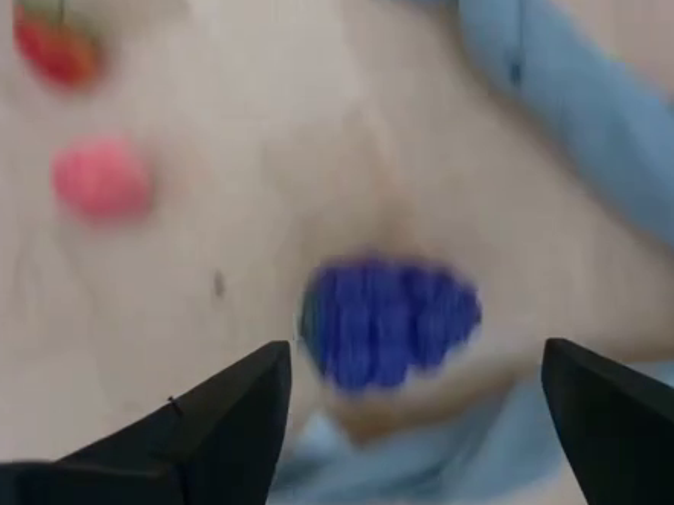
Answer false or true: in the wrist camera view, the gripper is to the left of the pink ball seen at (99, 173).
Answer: False
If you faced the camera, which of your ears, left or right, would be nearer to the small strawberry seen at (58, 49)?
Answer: Right
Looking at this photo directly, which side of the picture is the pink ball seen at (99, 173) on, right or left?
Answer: Left
